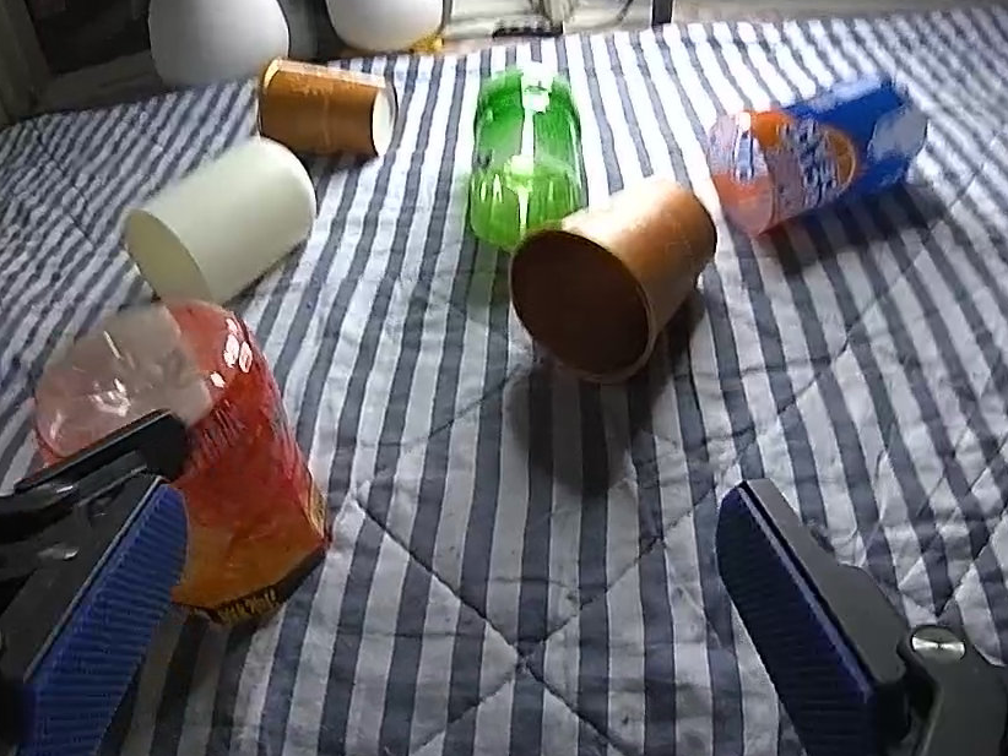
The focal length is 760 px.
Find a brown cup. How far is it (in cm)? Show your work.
Location: (584, 299)
Edge pixels: (551, 353), (663, 176)
Size in the image = sqrt((663 - 551)^2 + (353 - 176)^2) = 209 px
Real size: about 9.8 cm
Distance from the camera = focal length * real size / size in the image = 760 * 9.8 / 209 = 35.6 cm
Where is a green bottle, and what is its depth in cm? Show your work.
Location: (530, 184)
Edge pixels: (473, 157), (580, 157)
Size in the image = 580 - 473 = 107 px
Real size: about 5.7 cm
Distance from the camera = focal length * real size / size in the image = 760 * 5.7 / 107 = 40.5 cm
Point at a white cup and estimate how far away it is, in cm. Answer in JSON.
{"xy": [237, 217], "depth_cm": 40.4}
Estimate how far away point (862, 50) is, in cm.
54.4
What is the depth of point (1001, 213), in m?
0.355
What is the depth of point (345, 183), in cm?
51.2
